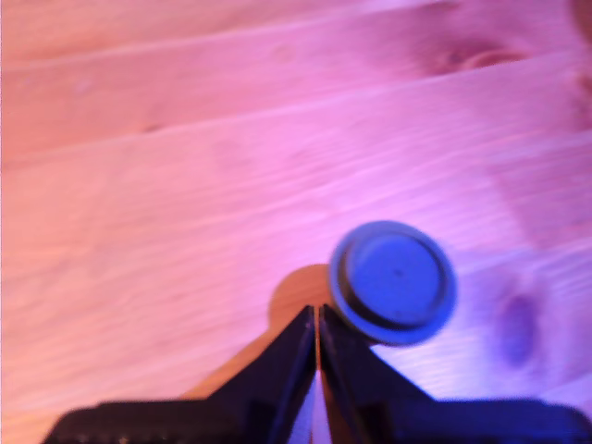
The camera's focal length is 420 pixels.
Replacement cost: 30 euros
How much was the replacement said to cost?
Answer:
The replacement cost is 30 euros.
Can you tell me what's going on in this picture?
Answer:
A small round blue object sits on a wooden surface lit in orange, pink and purple tones, with the dark tips of a gripper at the bottom edge.
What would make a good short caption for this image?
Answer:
A round blue object on colourfully lit wood, just ahead of a dark gripper.
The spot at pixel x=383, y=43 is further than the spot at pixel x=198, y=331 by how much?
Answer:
The spot at pixel x=383, y=43 sits 0.066 m further back.
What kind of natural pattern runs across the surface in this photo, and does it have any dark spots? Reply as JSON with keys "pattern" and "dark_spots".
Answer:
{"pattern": "wood grain", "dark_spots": true}
